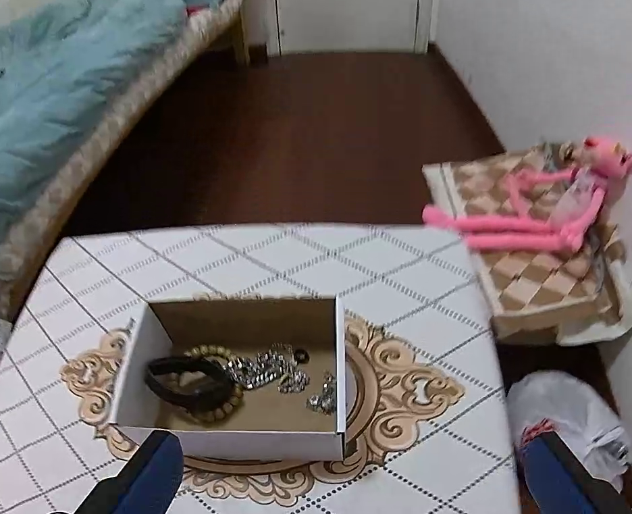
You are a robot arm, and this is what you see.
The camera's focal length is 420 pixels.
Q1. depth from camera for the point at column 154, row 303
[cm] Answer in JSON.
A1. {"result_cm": 35.4}

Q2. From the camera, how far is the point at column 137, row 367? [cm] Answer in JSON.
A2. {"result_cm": 32.0}

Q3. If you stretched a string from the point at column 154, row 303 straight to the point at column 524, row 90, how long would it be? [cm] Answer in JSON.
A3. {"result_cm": 121.0}

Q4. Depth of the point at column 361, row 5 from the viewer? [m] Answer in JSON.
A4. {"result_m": 2.046}

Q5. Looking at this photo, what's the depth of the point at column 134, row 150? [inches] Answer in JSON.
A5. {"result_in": 62.9}

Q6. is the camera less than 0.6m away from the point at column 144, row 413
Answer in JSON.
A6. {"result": true}

